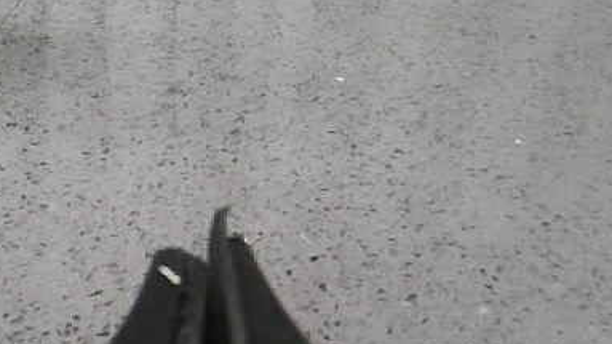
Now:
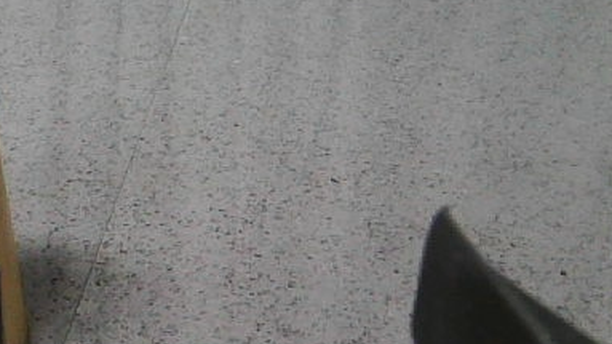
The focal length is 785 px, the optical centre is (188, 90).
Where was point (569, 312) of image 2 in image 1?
[541, 65]
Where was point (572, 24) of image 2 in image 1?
out of view
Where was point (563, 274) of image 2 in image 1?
[532, 39]
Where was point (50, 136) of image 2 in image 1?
out of view
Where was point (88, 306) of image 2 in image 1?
out of view
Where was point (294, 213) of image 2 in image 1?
out of view
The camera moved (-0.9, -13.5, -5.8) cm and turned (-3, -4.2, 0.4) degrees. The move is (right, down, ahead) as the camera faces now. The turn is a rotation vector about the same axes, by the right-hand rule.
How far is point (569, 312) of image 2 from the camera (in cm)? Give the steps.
Match in image 1: (541, 65)
Lens distortion: small
Without the rotation = (541, 65) rotated by (3, 4.2, -0.4) degrees = (614, 19)
Disparity in y = 19 - 312 = -293 px
Pixels from centre = 19 - 90 = -71 px
Depth = (focal length * move down - pixels from centre * move ahead) / disparity = (785 * (-13.5) - (-71) * (-5.8)) / (-293) = (-10597.5 - 411.8) / (-293) = -11009.3 / (-293) = 37.6 cm
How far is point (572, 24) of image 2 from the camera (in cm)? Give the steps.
Match in image 1: out of view, so can't triangulate
Depth by eye ≈ 62.5 cm
